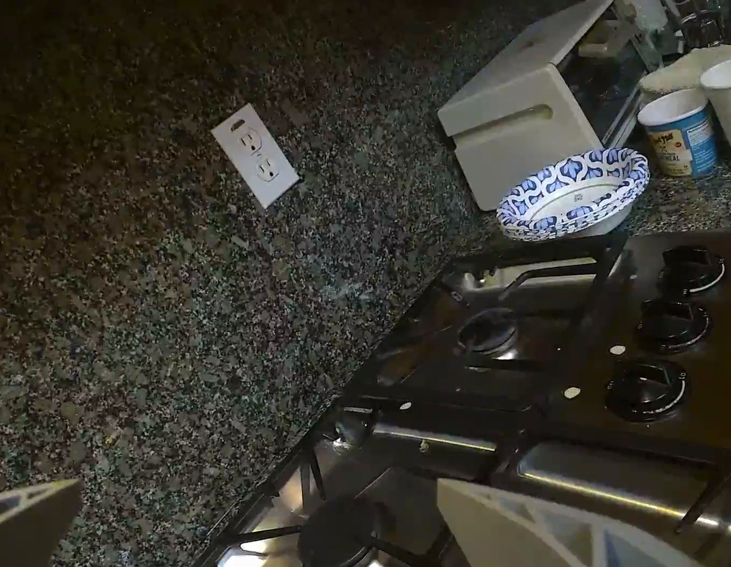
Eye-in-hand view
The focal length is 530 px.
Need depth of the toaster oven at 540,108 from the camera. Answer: 0.749 meters
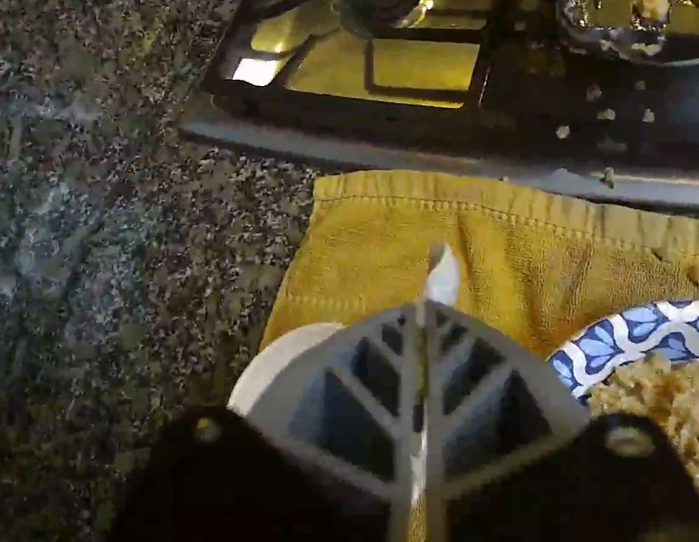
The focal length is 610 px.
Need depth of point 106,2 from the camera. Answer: 0.462 meters
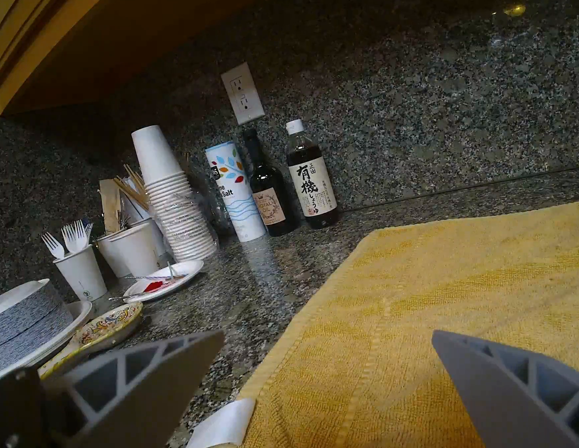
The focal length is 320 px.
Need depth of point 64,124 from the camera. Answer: 0.776 meters
